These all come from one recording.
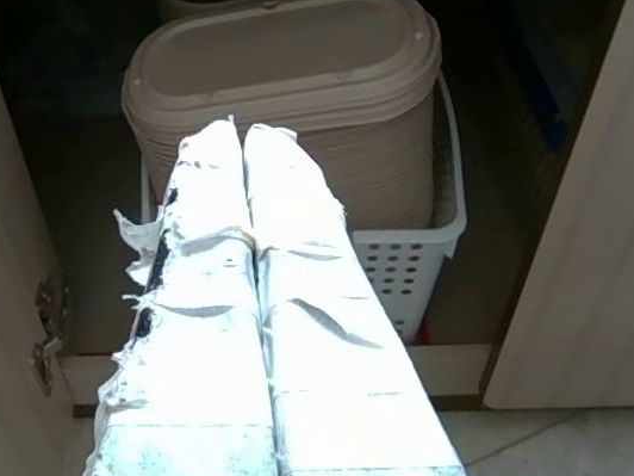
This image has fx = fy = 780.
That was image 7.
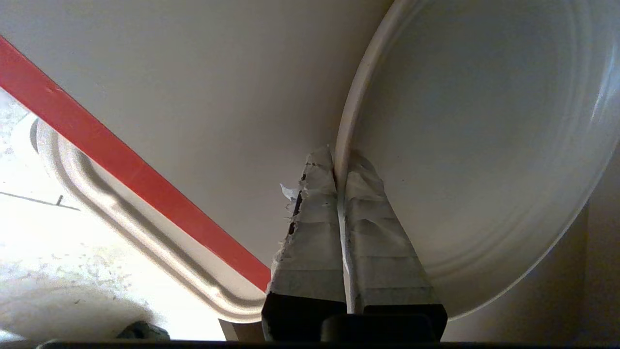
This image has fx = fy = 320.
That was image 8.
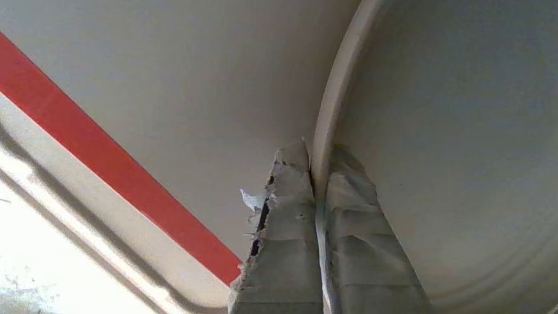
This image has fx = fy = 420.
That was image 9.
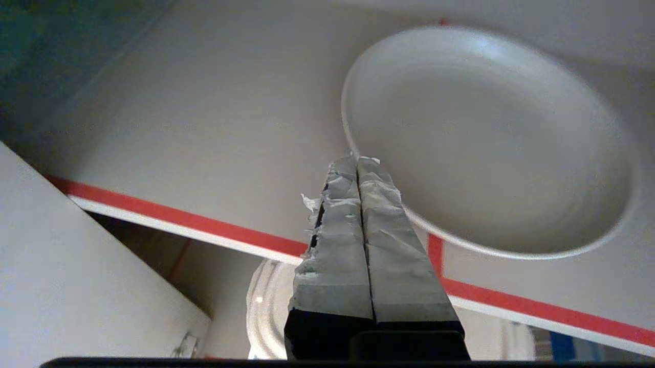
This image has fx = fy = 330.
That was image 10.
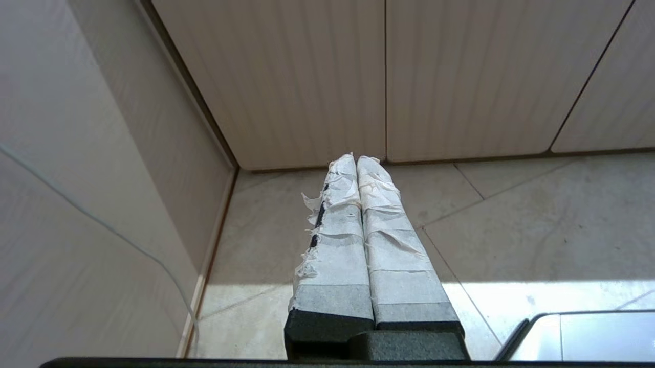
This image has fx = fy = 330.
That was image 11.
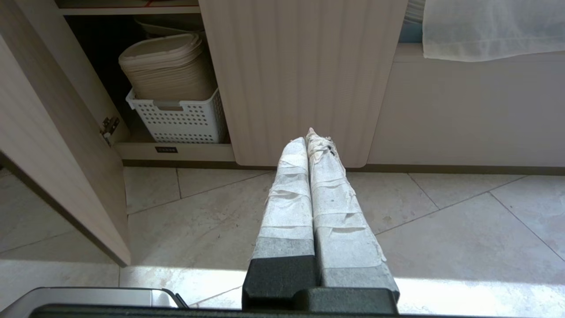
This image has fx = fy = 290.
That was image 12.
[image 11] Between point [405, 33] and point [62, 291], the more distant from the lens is point [405, 33].
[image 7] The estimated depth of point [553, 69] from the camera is 740 mm.
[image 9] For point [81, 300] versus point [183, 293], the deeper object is point [81, 300].
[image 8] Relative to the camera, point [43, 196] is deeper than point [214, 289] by 270 mm.
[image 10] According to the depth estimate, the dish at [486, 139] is 252 mm from the camera.
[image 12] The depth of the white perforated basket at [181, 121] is 854 mm.
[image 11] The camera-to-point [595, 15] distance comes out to 581 mm.
